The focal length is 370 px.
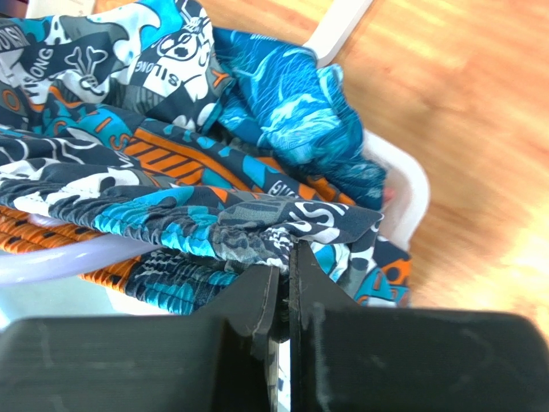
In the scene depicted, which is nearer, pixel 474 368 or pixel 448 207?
pixel 474 368

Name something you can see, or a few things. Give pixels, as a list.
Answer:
- hanger [35,261]
- shorts [181,215]

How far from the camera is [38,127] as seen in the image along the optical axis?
32.3 cm

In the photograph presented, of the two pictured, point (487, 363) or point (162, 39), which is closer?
point (487, 363)

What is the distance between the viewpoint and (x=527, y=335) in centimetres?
3.3

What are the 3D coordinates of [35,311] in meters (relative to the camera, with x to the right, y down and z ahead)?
(-0.476, 0.209, 0.742)

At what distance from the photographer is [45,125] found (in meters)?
0.325

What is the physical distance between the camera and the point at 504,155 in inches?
13.67

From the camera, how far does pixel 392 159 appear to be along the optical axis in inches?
11.57

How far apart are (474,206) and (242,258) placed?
0.318m

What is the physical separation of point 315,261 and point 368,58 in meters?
0.351

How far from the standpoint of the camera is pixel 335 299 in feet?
0.278

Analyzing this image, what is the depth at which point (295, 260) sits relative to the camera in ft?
0.383

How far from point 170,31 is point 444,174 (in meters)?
0.315

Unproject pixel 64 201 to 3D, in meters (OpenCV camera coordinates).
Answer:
(-0.091, -0.002, 0.162)

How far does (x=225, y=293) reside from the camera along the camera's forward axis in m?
0.091

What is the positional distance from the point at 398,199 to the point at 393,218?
1.8 centimetres

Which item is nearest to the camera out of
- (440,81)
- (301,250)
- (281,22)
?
(301,250)
